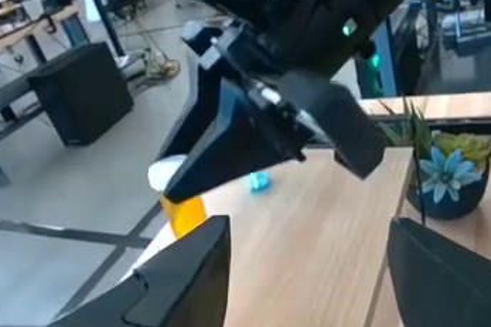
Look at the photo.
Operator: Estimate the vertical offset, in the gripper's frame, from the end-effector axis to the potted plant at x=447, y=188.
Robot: down: 13.1 centimeters
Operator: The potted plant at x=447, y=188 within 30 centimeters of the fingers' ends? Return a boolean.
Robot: false
